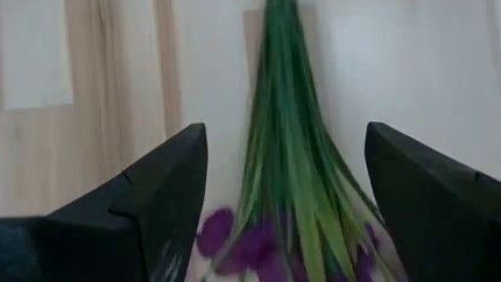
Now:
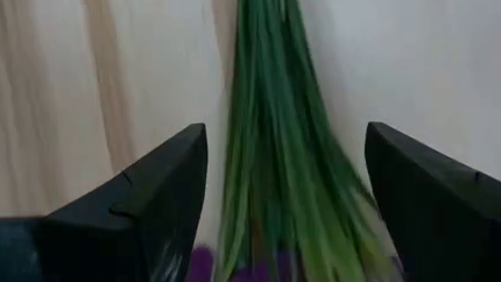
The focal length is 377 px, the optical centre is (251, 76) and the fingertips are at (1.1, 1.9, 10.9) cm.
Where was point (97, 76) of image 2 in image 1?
[162, 81]
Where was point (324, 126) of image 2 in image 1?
[318, 121]
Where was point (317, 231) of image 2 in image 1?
[308, 195]
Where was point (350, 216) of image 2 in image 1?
[333, 186]
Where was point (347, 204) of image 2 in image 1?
[331, 177]
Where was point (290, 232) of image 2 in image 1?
[288, 195]
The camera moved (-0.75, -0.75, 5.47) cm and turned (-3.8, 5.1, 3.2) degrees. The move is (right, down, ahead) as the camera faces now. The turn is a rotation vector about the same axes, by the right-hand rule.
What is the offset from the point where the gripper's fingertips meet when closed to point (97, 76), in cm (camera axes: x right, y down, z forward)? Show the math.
In image 1: (162, 81)
Lens distortion: small
With the camera's turn undone = (162, 81) rotated by (3.8, -5.1, -3.2) degrees = (125, 62)
Parallax in x = 125 - 97 = 28 px
Pixels from centre = 125 - 251 = -126 px
Depth = (focal length * move right - pixels from centre * move ahead) / parallax = (377 * (-0.75) - (-126) * 5.47) / 28 = (-282.75 - (-689.22)) / 28 = 406.47 / 28 = 14.5 cm
Right of the camera = (x - centre x) * depth / focal length = (97 - 251) * 14.5 / 377 = -5.9 cm
Down from the camera = (y - centre y) * depth / focal length = (76 - 76) * 14.5 / 377 = 0.0 cm
From the fingertips = (right, down, depth) - fingertips = (-5.9, 0.0, 14.5) - (1.1, 1.9, 10.9) = (-7.0, -1.9, 3.6) cm
Between the fingers? no
